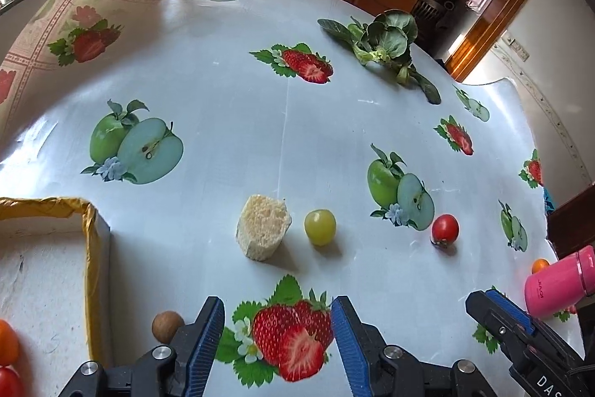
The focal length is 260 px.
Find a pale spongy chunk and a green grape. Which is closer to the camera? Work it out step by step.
Pale spongy chunk: at (263, 233), depth ≈ 15.7 cm
Green grape: at (320, 226), depth ≈ 18.3 cm
Depths: 15.7 < 18.3
Answer: pale spongy chunk
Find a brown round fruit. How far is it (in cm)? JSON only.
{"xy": [167, 326], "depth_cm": 13.2}
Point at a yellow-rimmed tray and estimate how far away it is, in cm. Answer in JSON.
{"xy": [93, 254], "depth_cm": 12.1}
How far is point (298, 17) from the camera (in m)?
0.25
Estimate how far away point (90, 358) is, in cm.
9.4
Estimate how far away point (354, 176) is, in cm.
22.1
